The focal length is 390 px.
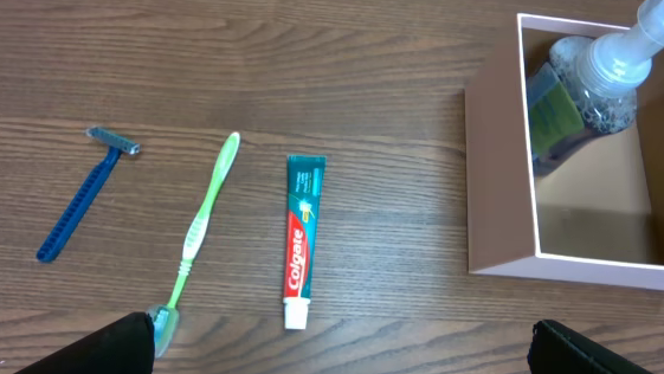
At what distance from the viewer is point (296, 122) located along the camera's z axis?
359 millimetres

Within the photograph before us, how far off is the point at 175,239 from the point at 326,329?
0.142m

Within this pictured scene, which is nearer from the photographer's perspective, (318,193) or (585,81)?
(585,81)

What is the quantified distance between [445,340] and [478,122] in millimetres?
189

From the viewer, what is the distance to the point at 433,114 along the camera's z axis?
372 mm

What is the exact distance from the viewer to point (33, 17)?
1.244 feet

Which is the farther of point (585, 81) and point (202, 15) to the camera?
point (202, 15)

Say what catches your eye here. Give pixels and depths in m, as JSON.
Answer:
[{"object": "toothpaste tube", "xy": [302, 243], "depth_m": 0.307}, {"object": "container", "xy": [497, 184], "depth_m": 0.288}, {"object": "green toothbrush", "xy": [202, 224], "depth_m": 0.317}, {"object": "blue razor", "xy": [84, 195], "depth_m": 0.321}]

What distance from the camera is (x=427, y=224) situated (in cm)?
33.5

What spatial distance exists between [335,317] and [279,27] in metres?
0.285

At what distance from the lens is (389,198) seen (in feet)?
1.119

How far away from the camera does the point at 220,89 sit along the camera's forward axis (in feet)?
1.201

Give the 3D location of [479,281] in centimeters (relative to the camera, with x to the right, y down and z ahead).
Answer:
(12.7, 8.0, 32.2)

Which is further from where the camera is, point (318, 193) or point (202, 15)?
point (202, 15)

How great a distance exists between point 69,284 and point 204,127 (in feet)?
0.543

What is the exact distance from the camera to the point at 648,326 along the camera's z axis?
31.8 cm

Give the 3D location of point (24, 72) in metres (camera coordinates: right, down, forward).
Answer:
(-0.280, -0.104, 0.359)

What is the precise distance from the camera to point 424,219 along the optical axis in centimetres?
33.7
